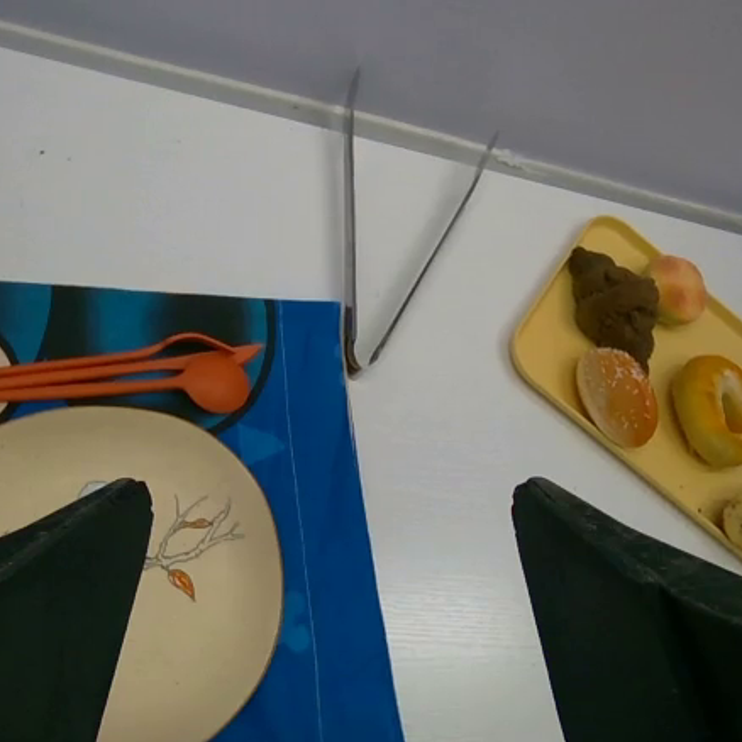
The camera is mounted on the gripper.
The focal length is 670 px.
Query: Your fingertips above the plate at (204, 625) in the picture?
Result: Yes.
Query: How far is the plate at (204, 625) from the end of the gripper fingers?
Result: 10.2 inches.
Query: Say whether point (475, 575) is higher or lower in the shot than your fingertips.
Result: Lower.
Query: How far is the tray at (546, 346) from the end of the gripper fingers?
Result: 17.1 inches.
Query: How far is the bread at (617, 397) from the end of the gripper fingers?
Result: 16.0 inches.
